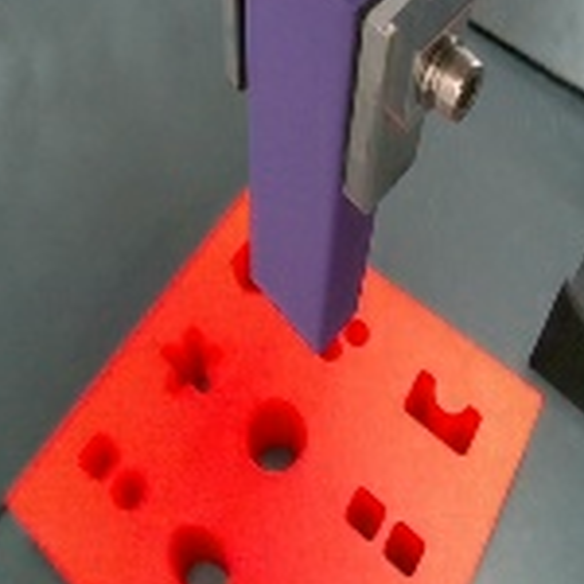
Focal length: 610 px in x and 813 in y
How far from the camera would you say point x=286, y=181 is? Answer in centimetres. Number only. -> 16.6
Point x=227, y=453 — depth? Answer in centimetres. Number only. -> 36.7
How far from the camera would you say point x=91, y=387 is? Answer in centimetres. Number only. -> 42.6
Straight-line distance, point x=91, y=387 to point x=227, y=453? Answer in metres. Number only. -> 0.120
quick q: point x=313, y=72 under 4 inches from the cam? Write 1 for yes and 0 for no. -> 0
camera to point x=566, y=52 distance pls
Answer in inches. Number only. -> 22.4
